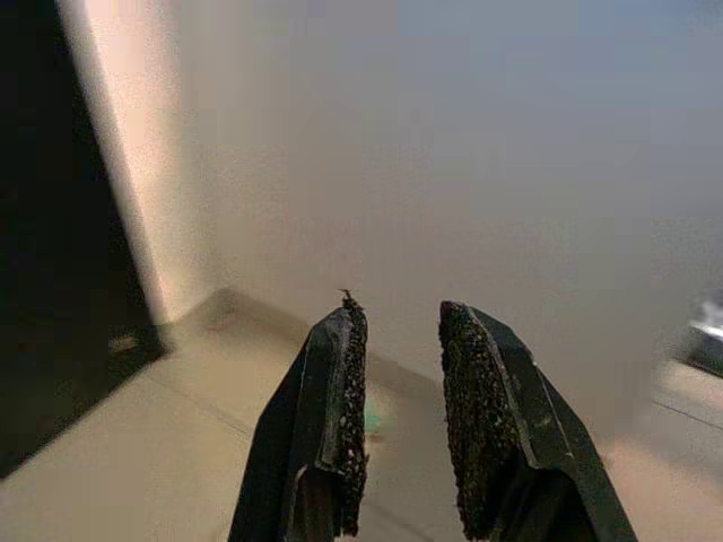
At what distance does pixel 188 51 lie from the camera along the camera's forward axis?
859 millimetres

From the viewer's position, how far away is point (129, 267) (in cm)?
89.4

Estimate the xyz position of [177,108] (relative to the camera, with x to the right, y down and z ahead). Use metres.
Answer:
(-0.356, -0.300, 0.878)

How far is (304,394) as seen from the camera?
7.7 cm

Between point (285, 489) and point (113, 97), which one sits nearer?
point (285, 489)

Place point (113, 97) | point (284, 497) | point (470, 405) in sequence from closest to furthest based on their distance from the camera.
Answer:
1. point (284, 497)
2. point (470, 405)
3. point (113, 97)

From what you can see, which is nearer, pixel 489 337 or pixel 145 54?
pixel 489 337

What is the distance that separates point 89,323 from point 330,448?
95.2cm

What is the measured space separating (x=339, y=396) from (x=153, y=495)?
3.041ft

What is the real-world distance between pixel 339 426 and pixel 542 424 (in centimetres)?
3.1

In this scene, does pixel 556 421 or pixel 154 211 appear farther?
pixel 154 211

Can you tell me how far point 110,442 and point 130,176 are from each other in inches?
20.32

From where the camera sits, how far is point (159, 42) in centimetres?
81.0

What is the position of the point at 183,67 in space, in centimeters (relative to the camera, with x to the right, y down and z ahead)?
(-33.8, -37.3, 86.0)

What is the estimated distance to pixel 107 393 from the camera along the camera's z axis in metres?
0.96

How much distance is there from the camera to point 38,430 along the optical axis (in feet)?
2.81

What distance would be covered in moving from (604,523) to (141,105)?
3.043ft

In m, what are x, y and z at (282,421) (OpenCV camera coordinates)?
(-0.013, 0.025, 0.074)

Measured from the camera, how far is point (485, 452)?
7.5 cm

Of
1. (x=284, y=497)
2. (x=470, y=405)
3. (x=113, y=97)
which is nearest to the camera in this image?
(x=284, y=497)

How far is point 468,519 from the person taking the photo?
3.12 inches

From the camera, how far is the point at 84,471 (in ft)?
2.79

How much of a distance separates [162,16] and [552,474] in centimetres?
95.0
